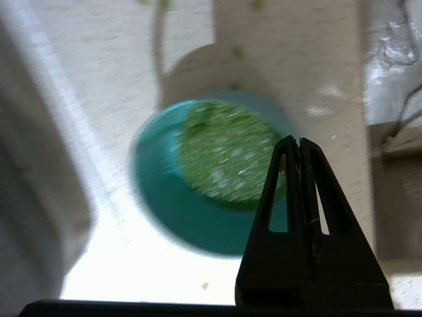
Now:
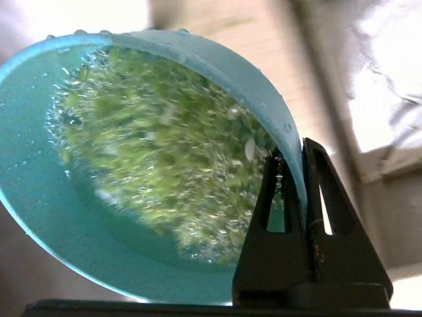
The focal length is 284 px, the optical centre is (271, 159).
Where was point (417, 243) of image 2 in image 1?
[420, 233]
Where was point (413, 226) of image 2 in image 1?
[415, 213]
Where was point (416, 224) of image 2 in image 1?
[418, 212]
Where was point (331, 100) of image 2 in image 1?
hidden
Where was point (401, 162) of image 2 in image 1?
[408, 143]
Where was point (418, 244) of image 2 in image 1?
[421, 234]
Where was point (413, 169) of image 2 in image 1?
[417, 153]
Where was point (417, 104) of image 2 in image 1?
out of view
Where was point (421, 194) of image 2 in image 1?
out of view
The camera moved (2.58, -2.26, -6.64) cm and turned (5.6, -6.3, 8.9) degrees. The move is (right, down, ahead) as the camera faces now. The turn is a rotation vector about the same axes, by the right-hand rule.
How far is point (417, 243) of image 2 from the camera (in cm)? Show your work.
Match in image 1: (420, 233)
Lens distortion: small
With the camera's turn undone = (420, 233) rotated by (-5.6, 6.3, -8.9) degrees = (481, 241)
Shift in x = 481 - 417 = 64 px
Pixels from centre = 481 - 271 = 210 px
Depth = (focal length * move right - pixels from centre * move ahead) / shift = (284 * 2.58 - 210 * (-6.64)) / 64 = (732.72 - (-1394.4)) / 64 = 2127.12 / 64 = 33.2 cm
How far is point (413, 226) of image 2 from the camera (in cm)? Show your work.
Match in image 1: (415, 213)
Lens distortion: small
With the camera's turn undone = (415, 213) rotated by (-5.6, 6.3, -8.9) degrees = (470, 219)
Shift in x = 470 - 413 = 57 px
Pixels from centre = 470 - 271 = 199 px
Depth = (focal length * move right - pixels from centre * move ahead) / shift = (284 * 2.58 - 199 * (-6.64)) / 57 = (732.72 - (-1321.36)) / 57 = 2054.08 / 57 = 36.0 cm
